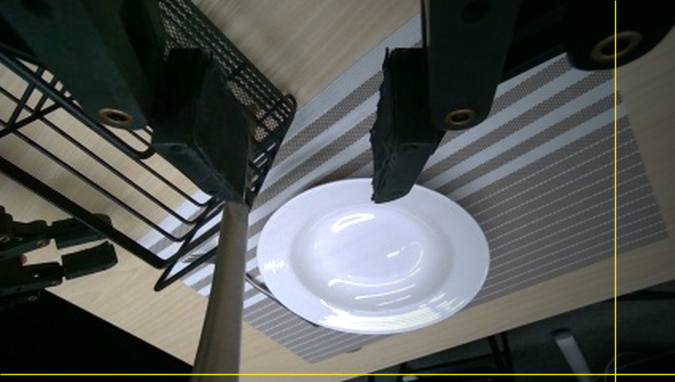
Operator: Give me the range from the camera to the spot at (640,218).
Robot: around 30.3 cm
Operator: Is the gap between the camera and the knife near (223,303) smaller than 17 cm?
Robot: yes
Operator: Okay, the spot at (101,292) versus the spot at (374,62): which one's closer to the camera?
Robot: the spot at (374,62)
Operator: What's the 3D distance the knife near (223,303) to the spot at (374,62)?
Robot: around 19.2 cm
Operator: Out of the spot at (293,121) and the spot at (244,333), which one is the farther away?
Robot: the spot at (244,333)
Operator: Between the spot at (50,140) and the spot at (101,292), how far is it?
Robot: around 22.6 cm
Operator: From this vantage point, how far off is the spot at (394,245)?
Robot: around 33.6 cm
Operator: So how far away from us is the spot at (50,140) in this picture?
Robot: around 30.1 cm
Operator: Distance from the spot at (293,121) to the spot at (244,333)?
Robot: around 33.1 cm
